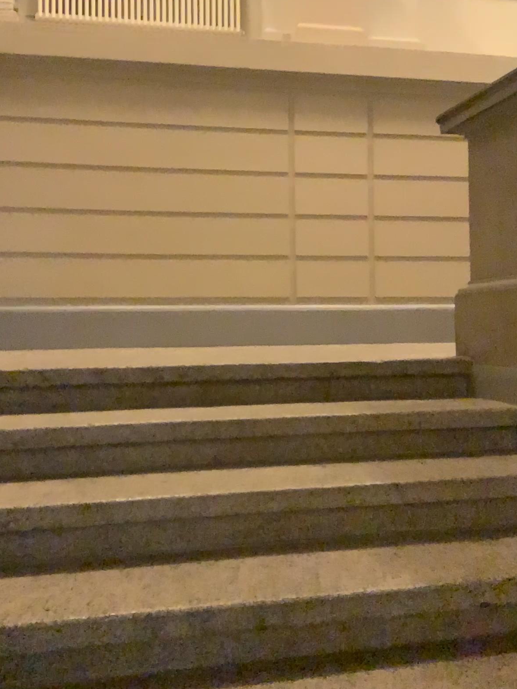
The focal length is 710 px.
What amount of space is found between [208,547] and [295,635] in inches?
14.1

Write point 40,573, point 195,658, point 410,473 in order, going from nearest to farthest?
1. point 195,658
2. point 40,573
3. point 410,473

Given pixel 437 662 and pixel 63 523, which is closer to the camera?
pixel 437 662

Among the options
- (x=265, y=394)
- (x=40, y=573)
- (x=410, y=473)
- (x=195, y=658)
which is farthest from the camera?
(x=265, y=394)

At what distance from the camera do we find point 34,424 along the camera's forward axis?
2116 millimetres

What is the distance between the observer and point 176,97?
4.89 m

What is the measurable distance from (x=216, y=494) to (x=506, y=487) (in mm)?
854

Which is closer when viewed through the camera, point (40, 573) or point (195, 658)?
point (195, 658)

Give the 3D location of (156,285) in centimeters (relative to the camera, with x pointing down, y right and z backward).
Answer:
(-41, -71, -486)

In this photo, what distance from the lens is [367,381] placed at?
2.65 metres

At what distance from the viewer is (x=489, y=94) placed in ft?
8.31

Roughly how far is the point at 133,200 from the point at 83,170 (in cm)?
38

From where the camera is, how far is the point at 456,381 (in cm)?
269

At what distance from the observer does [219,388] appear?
2.48 meters

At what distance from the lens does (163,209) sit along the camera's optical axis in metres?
4.86

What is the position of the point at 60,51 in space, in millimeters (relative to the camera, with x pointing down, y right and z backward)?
(-1979, -1337, -4647)

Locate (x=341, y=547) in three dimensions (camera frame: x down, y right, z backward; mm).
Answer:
(541, 221, -1929)

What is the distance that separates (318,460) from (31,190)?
3269mm

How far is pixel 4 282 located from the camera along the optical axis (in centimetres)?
456

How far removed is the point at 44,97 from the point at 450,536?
13.0 feet

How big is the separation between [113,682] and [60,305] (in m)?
3.46

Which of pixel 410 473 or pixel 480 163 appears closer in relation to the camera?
pixel 410 473

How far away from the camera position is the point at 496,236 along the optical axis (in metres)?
2.59
